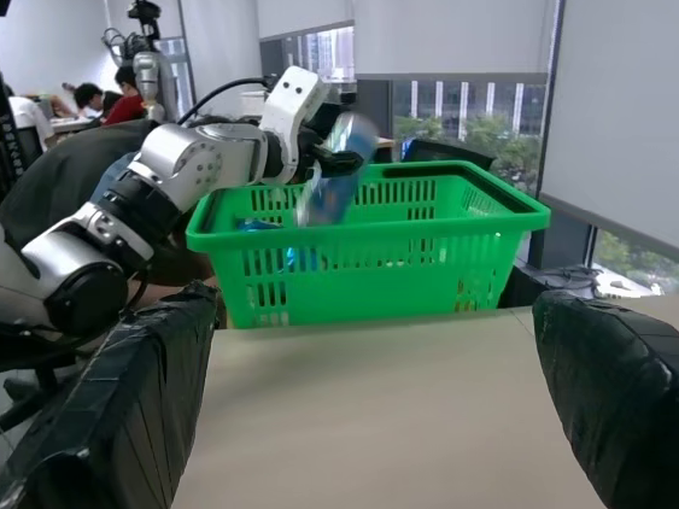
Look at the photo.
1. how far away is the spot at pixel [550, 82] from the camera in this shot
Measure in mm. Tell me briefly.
The camera is separated from the spot at pixel [550, 82] by 1042 mm.
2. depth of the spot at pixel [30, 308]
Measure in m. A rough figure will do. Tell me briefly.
From where the picture was taken, the spot at pixel [30, 308] is about 0.32 m away.
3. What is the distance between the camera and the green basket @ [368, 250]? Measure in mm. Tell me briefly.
The green basket @ [368, 250] is at a depth of 516 mm.
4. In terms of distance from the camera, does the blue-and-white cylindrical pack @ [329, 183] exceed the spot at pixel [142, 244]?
yes
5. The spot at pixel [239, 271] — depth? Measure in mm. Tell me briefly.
The spot at pixel [239, 271] appears at a camera distance of 507 mm.
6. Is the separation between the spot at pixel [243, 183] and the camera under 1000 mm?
yes
